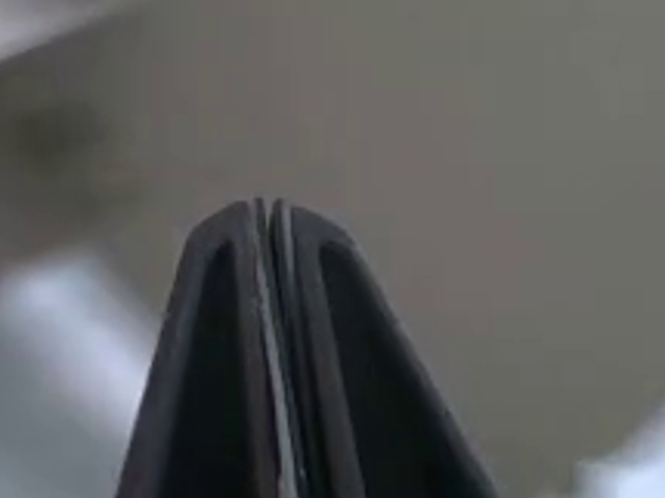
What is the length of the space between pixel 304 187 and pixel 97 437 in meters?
0.376

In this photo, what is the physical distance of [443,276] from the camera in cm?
62.7

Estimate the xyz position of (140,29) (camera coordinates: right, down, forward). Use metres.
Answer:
(-0.121, -0.137, 0.625)

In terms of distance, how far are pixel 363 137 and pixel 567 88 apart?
4.83 inches

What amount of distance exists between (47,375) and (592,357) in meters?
0.494

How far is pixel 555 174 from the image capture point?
55.1 cm

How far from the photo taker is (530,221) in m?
0.575

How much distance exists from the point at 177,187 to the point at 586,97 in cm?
29.2

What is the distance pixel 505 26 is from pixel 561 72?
0.035m

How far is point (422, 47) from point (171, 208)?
0.244 meters

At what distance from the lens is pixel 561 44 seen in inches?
19.95

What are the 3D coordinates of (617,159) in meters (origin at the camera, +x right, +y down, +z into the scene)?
(0.140, -0.045, 0.531)

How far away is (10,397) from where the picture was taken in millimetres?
861

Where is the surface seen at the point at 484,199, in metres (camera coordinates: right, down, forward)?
(0.082, -0.028, 0.580)

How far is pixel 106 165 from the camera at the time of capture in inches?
27.95

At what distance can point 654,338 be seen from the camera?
0.588 m

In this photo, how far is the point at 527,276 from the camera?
599 millimetres

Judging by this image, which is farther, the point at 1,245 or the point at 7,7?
the point at 1,245

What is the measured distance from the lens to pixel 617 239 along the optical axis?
56.0cm
